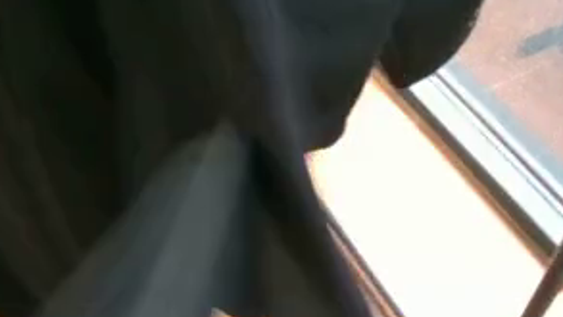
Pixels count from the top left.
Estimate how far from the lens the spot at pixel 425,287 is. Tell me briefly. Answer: Maybe 4.0 feet.
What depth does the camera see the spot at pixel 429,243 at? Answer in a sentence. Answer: The camera is 4.2 feet from the spot at pixel 429,243.
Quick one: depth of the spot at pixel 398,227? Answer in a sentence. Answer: That's 4.3 feet.
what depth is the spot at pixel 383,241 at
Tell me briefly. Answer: Approximately 4.3 feet.
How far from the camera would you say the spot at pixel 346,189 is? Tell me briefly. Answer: 4.6 feet, roughly.
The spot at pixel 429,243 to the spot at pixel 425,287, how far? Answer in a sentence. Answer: I'd say 0.3 feet.
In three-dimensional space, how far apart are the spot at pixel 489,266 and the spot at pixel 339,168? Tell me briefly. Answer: Looks like 1.3 feet.
